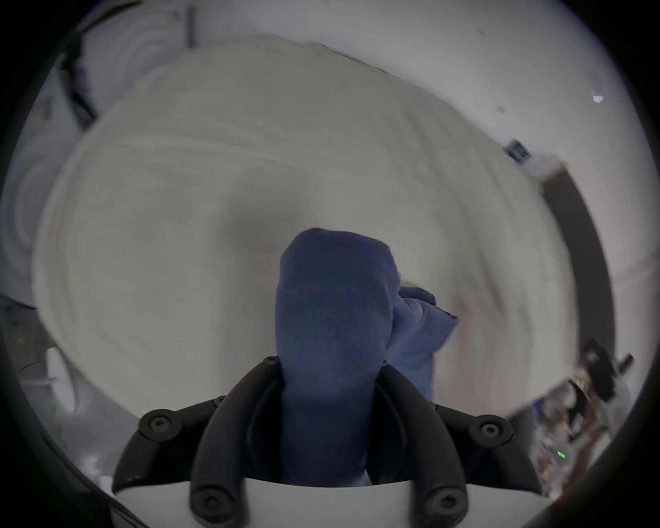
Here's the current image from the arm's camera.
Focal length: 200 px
### Compute the depth of the spot at 437,364 in camera coordinates. Answer in inches. Just the number.
8.1

### Depth of the spot at 213,176 from the viewer? Answer in inches. Just the number.
7.8

### Work out whether the spot at 240,339 or the spot at 299,179 is the more distant one.
spot at 299,179

### Which of the spot at 223,345 or the spot at 430,205 is the shorter distance from the camera?
spot at 223,345

### Estimate depth: the spot at 475,349. Answer in inches. Just the number.
8.9

